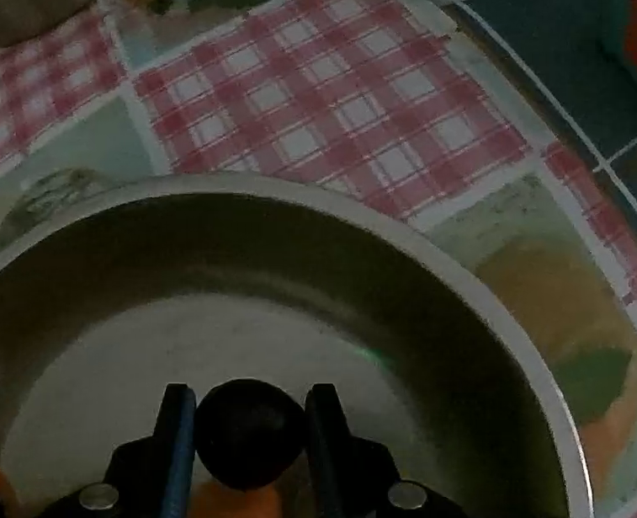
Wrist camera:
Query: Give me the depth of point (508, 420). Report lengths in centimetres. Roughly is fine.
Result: The distance between the lens and point (508, 420) is 13 cm.
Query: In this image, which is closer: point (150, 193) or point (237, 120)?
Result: Looking at point (150, 193) and point (237, 120), what sits nearer the lens is point (150, 193).
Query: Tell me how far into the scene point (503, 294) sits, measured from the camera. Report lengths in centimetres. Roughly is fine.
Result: From the viewpoint of this photo, point (503, 294) is 16 cm away.
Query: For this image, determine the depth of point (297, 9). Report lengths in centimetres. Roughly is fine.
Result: The estimated depth of point (297, 9) from the camera is 22 cm.
